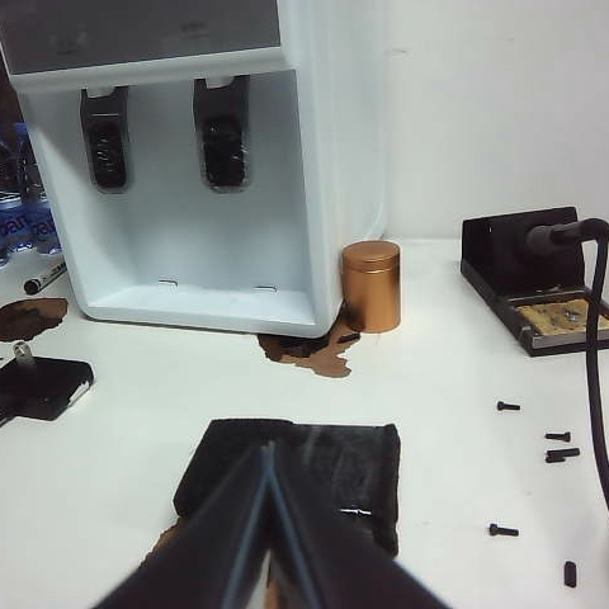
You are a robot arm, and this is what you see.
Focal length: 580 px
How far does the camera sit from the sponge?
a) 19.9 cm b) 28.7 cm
b
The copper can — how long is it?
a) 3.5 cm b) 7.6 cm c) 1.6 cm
b
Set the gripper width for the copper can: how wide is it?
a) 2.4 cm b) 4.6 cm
b
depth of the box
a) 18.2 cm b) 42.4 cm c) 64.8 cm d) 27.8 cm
b
